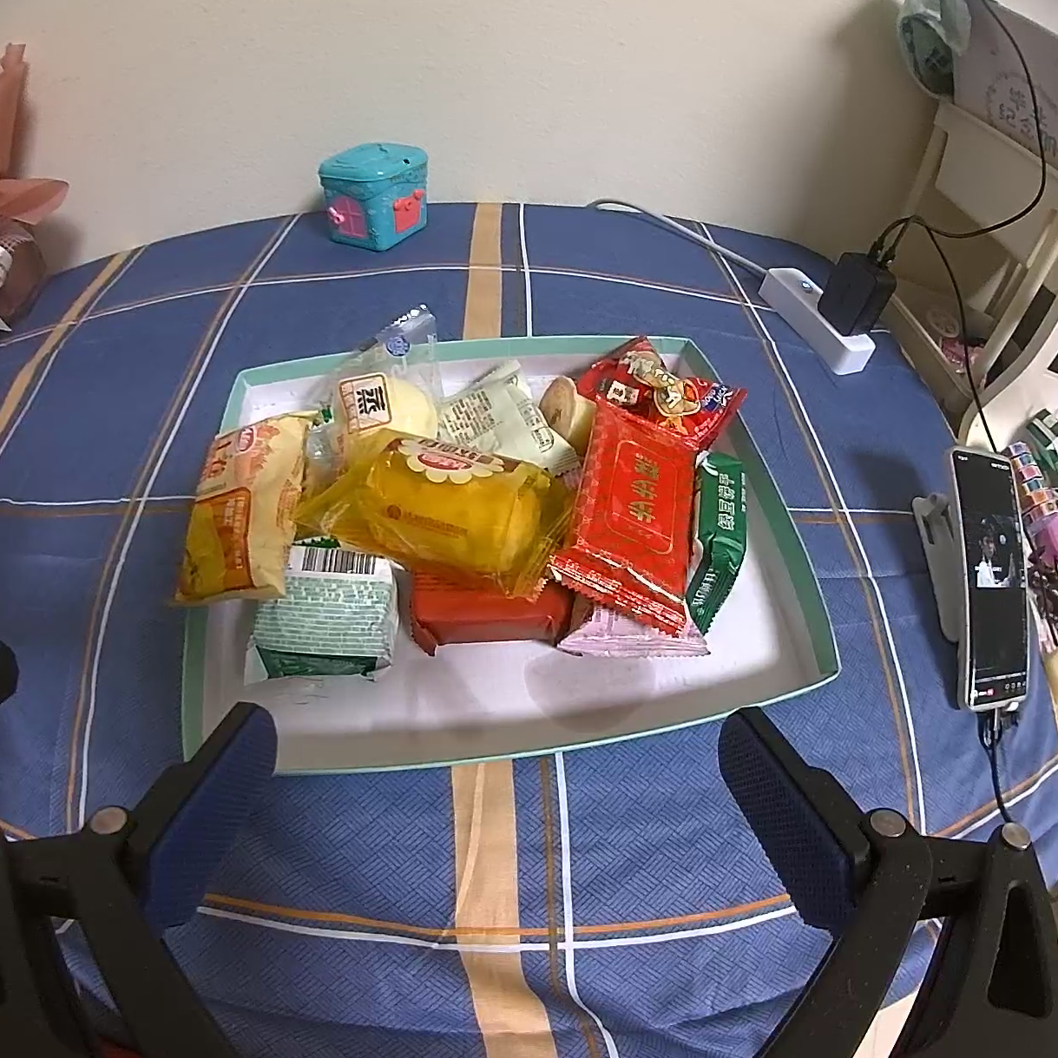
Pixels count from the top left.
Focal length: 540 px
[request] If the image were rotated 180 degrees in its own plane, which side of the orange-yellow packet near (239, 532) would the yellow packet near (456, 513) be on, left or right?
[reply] left
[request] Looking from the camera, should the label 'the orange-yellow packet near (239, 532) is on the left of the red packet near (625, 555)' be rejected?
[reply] no
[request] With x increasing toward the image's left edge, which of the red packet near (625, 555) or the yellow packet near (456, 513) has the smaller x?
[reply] the red packet
